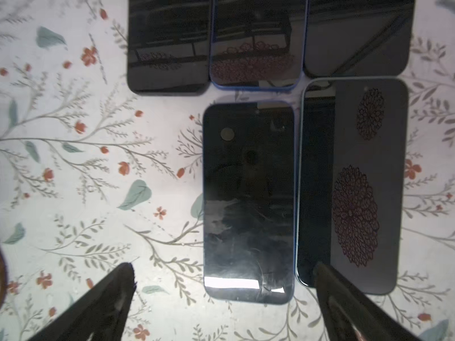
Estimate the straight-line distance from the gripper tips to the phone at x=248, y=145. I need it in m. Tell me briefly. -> 0.088 m in a straight line.
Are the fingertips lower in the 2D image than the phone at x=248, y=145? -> Yes.
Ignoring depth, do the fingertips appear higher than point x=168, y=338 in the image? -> Yes.
